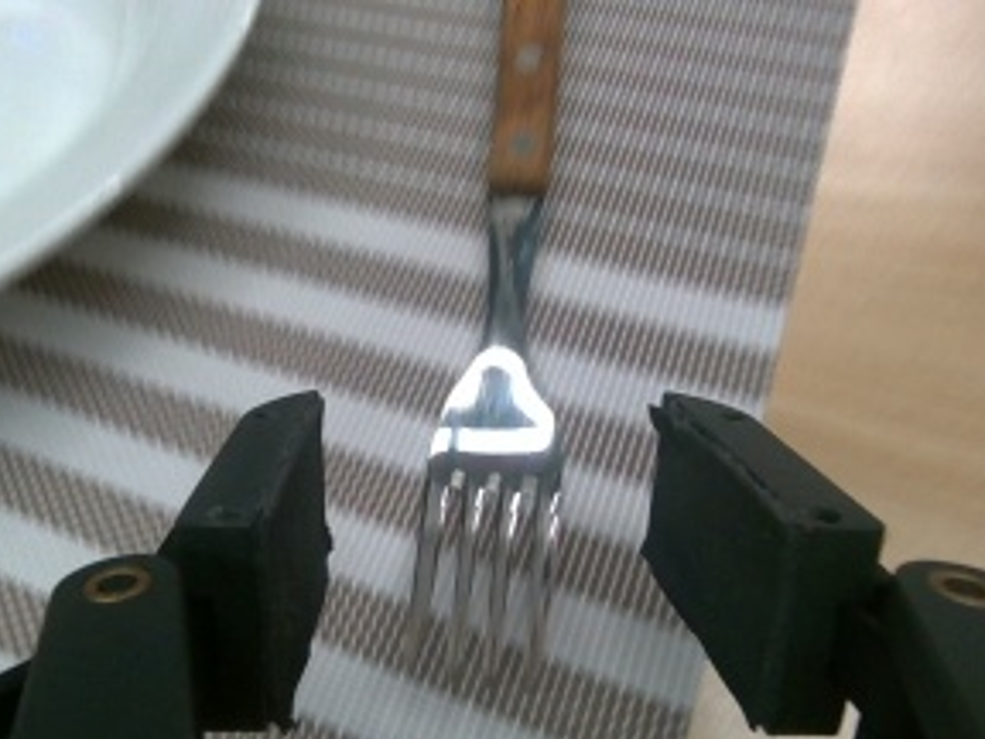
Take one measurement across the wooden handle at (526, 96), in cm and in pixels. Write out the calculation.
Real span ≈ 1.3 cm
Edges: (499, 94), (557, 99)
Span in pixels = √((557 - 499)² + (99 - 94)²) = 58 px
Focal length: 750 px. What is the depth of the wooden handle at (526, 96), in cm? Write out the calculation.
Depth = focal length · real span / span in pixels = 750 · 1.3 / 58 = 16.8 cm
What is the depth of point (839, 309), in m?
0.14
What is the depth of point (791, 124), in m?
0.17
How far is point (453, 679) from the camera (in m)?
0.12
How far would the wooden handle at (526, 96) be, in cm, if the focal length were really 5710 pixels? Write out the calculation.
Depth = focal length · real span / span in pixels = 5710 · 1.3 / 58 = 128.0 cm
